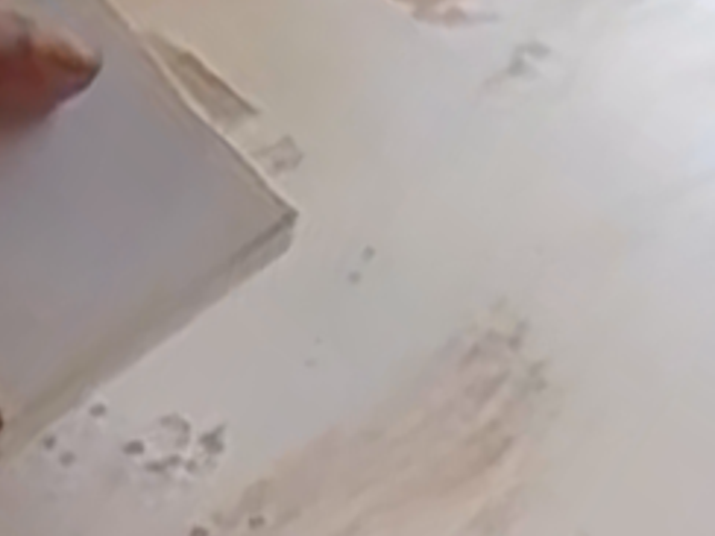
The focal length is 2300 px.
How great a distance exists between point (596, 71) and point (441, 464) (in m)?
0.157

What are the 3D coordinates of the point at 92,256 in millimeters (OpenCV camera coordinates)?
(-54, -2, 465)

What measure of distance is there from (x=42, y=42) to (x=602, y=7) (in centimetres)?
19.9

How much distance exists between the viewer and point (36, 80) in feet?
1.526

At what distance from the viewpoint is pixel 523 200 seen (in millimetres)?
562

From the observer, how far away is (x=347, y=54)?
614mm

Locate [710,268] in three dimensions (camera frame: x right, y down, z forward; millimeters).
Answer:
(83, 0, 542)

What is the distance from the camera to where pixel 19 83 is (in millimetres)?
463

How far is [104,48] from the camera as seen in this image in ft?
1.575

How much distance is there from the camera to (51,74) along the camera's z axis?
470mm

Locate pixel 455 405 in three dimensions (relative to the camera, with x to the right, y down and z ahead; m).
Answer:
(0.021, 0.030, 0.497)

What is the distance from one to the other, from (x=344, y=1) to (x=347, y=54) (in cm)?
2.6

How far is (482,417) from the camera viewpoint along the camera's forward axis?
494 mm

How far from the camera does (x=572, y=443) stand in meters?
0.485

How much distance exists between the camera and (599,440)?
485 mm
